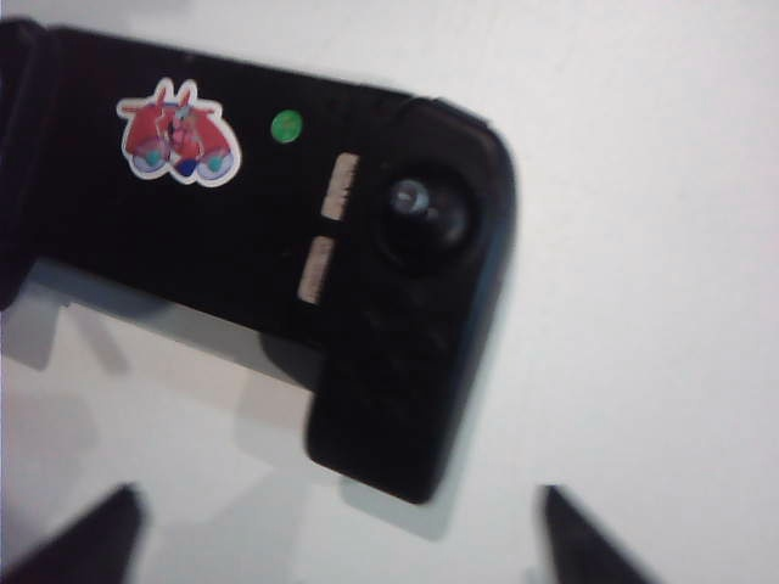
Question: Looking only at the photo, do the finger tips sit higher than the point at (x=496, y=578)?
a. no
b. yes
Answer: b

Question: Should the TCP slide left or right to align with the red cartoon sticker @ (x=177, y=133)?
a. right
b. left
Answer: b

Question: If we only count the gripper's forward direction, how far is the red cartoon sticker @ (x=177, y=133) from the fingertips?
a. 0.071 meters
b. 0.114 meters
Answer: b

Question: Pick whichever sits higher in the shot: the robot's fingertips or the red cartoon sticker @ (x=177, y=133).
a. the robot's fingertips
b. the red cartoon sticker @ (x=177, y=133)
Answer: b

